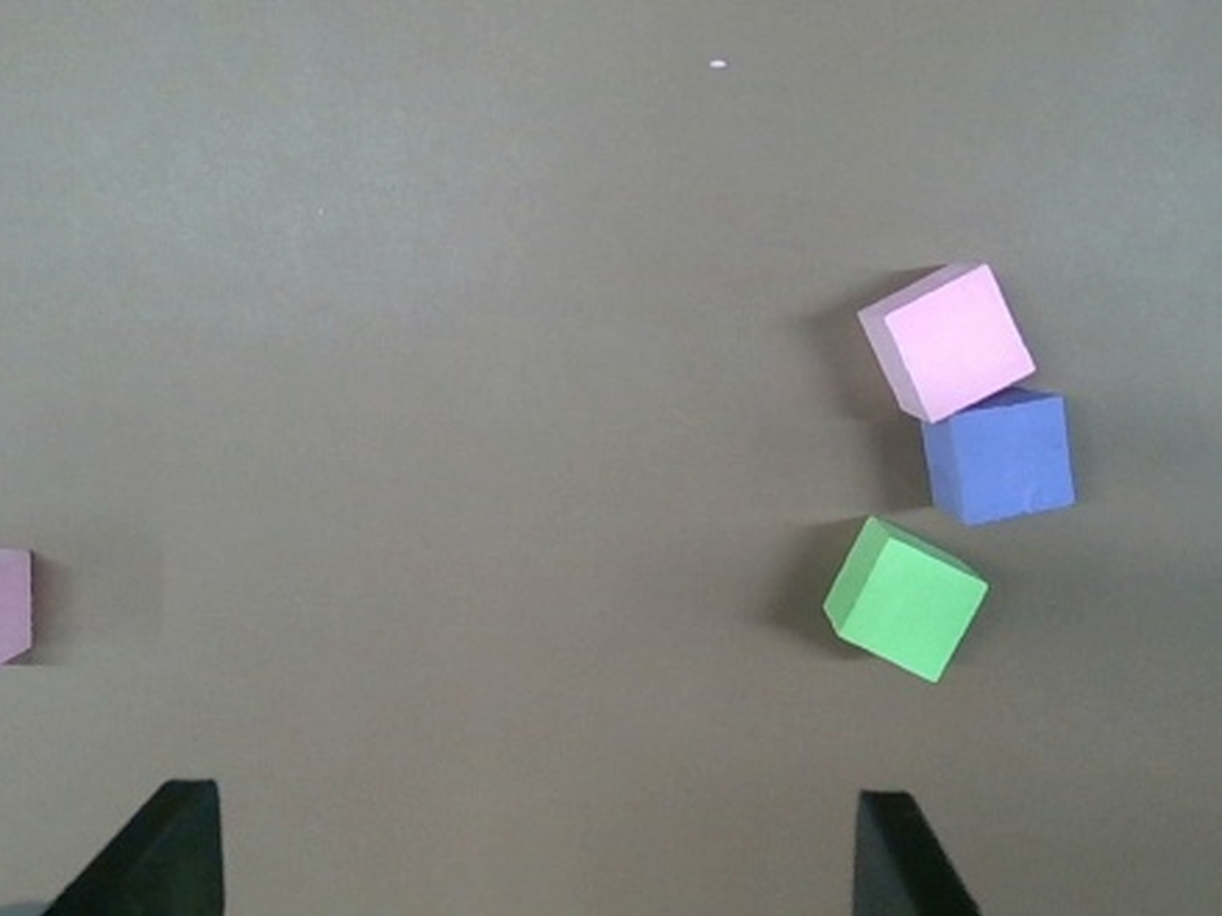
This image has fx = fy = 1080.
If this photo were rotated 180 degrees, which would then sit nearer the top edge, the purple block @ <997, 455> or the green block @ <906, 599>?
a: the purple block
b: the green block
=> b
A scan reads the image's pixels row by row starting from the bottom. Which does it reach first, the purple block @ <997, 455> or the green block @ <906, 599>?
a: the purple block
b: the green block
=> b
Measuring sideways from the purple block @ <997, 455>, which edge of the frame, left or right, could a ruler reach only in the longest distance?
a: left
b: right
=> a
